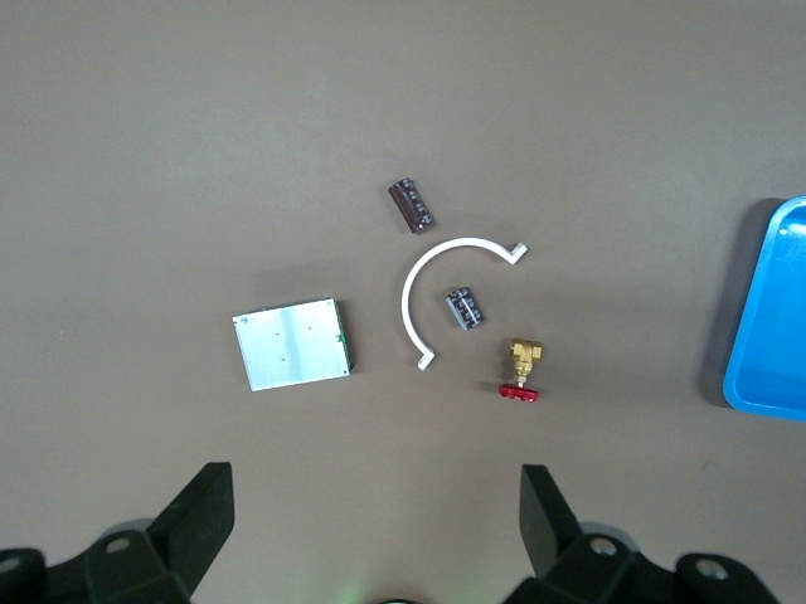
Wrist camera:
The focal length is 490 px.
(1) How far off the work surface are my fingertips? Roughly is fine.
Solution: 465 millimetres.
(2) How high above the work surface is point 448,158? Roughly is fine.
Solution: 0 millimetres.
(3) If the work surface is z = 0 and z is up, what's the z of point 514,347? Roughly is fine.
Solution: 21 millimetres.
